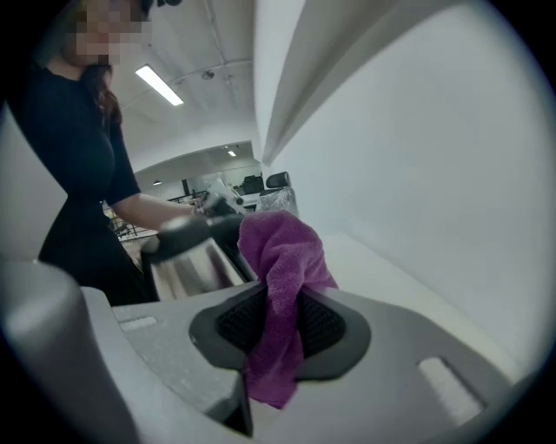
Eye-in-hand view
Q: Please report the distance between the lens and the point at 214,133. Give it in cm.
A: The point at 214,133 sits about 253.3 cm away.
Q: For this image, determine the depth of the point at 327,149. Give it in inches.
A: It's 20.1 in away.
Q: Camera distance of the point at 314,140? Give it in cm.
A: The camera is 59.9 cm from the point at 314,140.
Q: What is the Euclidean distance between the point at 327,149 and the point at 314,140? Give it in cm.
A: Estimated: 13.4 cm.
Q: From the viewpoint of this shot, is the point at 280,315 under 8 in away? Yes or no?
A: yes
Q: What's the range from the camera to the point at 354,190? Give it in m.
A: 0.415 m or so.
